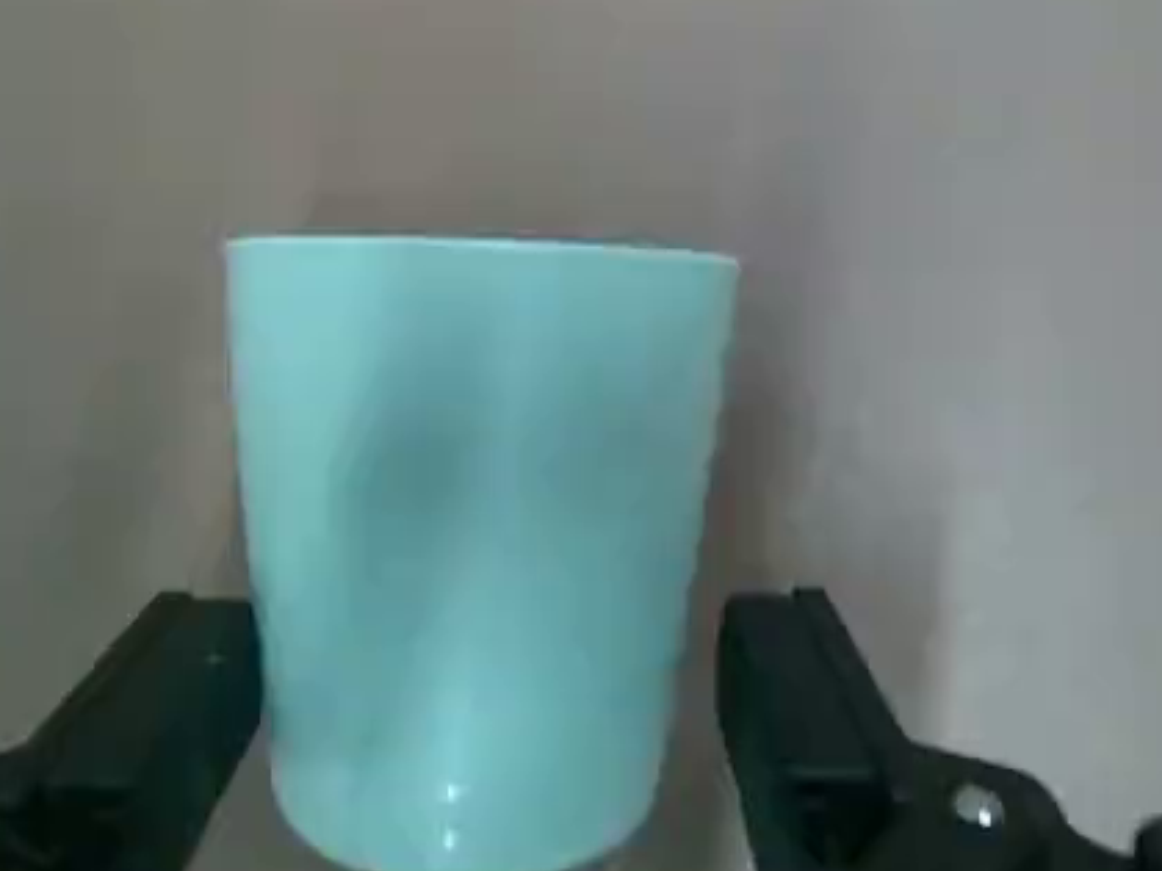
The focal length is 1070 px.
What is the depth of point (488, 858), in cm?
13.1
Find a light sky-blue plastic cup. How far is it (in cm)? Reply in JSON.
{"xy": [477, 416], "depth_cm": 12.5}
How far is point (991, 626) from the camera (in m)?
0.175
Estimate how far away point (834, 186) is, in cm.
18.9
